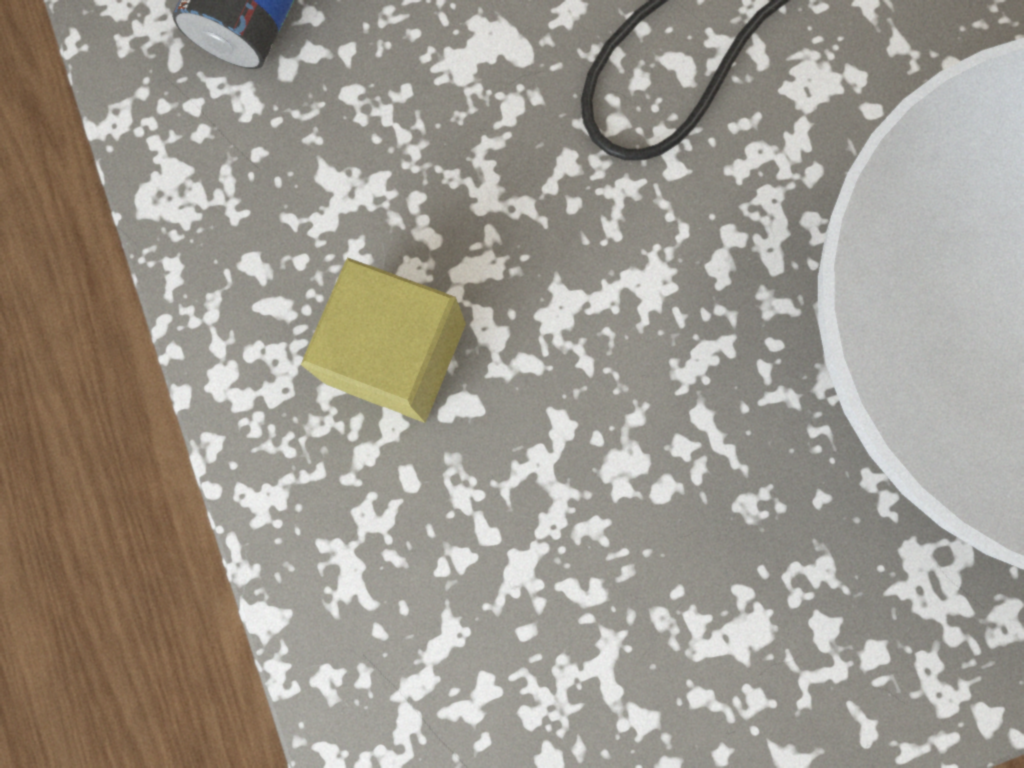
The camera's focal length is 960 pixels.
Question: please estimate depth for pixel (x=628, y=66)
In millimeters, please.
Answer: approx. 341 mm

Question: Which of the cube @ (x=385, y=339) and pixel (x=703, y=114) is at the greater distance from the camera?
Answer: pixel (x=703, y=114)

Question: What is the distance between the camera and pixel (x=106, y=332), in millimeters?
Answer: approx. 1229 mm

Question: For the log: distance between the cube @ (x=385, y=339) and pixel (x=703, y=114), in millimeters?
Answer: approx. 139 mm

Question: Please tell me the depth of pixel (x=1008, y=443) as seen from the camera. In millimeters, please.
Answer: approx. 306 mm

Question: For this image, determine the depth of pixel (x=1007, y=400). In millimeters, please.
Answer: approx. 309 mm

